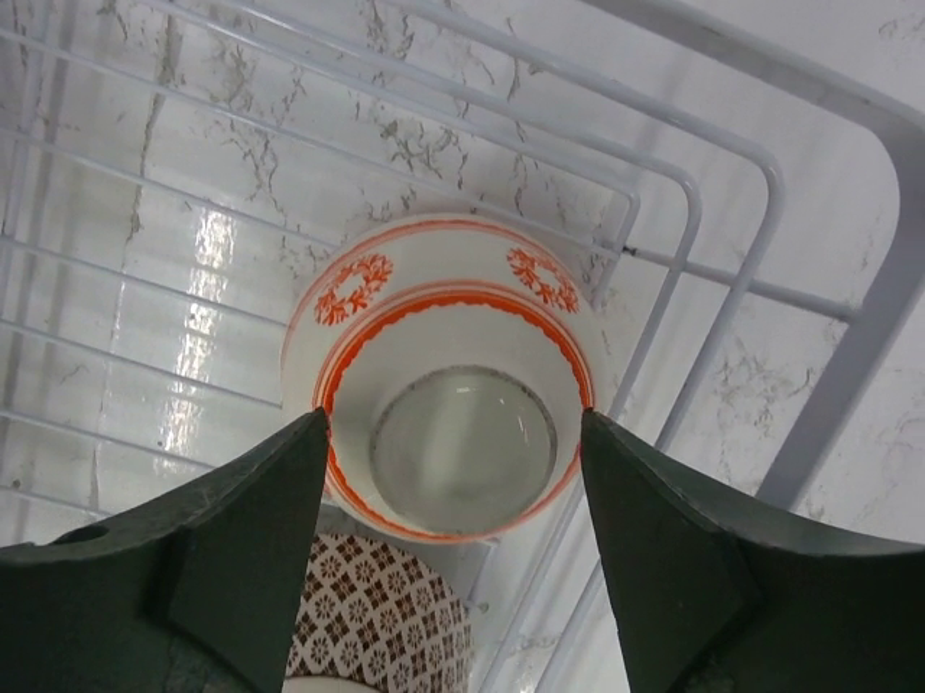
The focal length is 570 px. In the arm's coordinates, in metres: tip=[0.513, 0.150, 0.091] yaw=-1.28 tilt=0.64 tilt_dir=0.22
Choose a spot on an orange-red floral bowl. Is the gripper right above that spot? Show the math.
Orange-red floral bowl: at (444, 340)
Spot straight below the gripper: (452, 426)
Offset right in the picture ≈ -0.002 m
Offset up in the picture ≈ 0.024 m
Picture right, in the arm's axes = (cos(yaw), sin(yaw)) = (cos(-1.28), sin(-1.28)) = (0.287, -0.958)
Picture up, in the arm's axes = (-sin(yaw), cos(yaw)) = (0.958, 0.287)
Move = offset right * picture right + offset up * picture up = -0.002 * (0.287, -0.958) + 0.024 * (0.958, 0.287) = (0.022, 0.009) m
New position = tip + move = (0.513, 0.150) + (0.022, 0.009) = (0.535, 0.159) m
Length of the move = sqrt(0.022^2 + 0.009^2) = 0.024 m
Lined up (within 0.02 m)? 0.024 >= 0.02, so no
